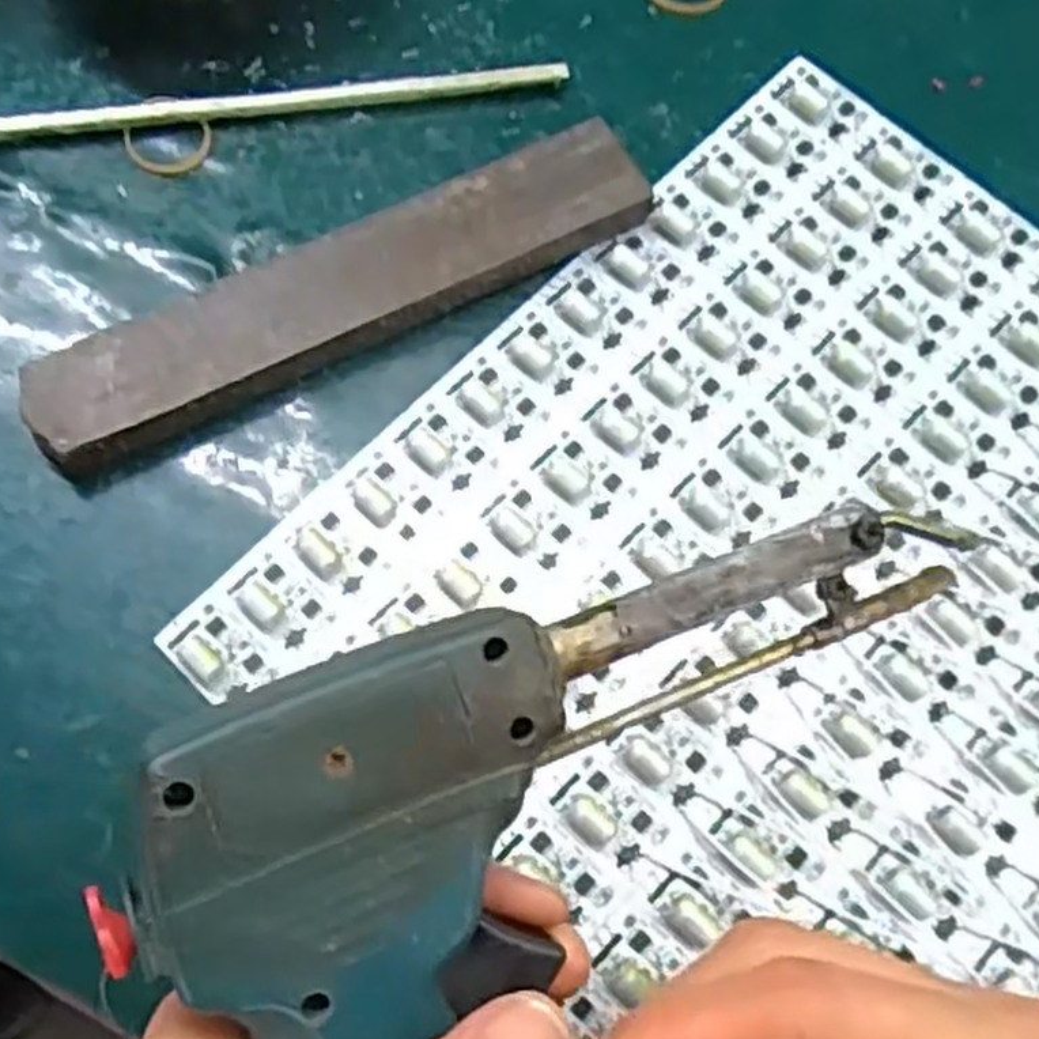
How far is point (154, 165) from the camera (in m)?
0.361
